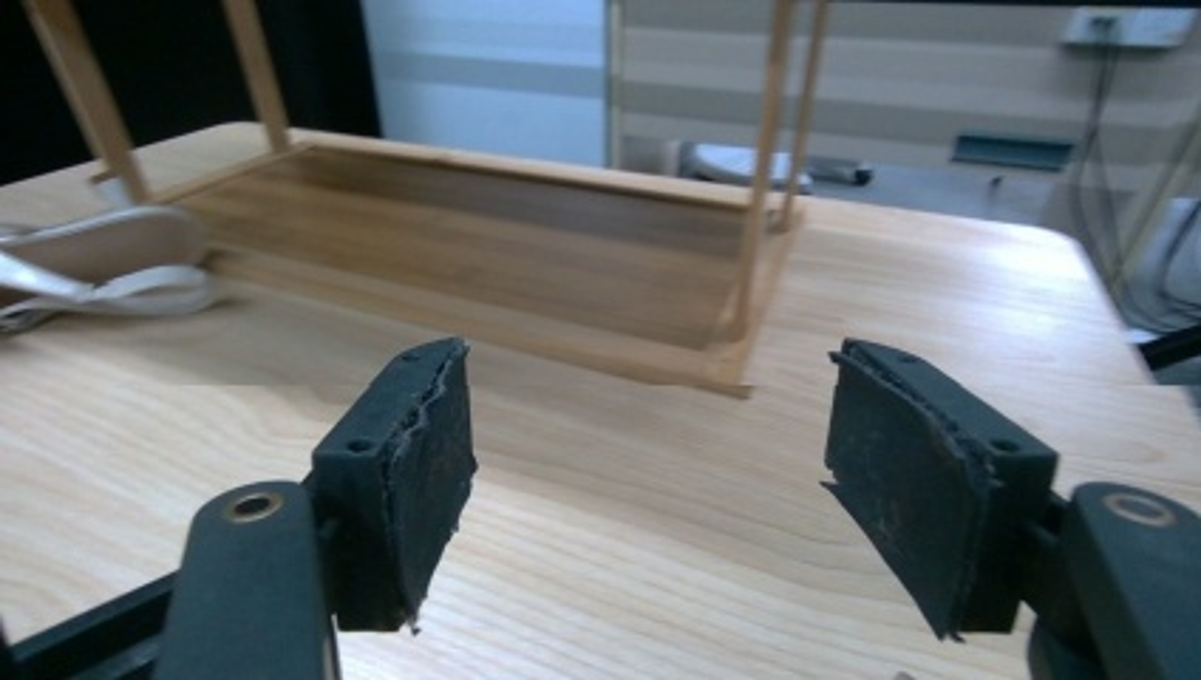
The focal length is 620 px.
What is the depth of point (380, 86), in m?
1.60
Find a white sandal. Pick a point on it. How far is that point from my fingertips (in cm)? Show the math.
Where the fingertips would meet: at (647, 387), depth ≈ 11.2 cm
White sandal: at (111, 262), depth ≈ 33.7 cm
Ahead = object depth − fingertip depth = 33.7 − 11.2 = 22.5 cm
Right of the fingertips ≈ -27.8 cm
Down from the fingertips ≈ -5.2 cm
Total distance = √(ahead² + right² + down²) = √(22.5² + (-27.8)² + (-5.2)²) = 36.1 cm
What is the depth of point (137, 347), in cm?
30.8
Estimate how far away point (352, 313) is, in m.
0.33
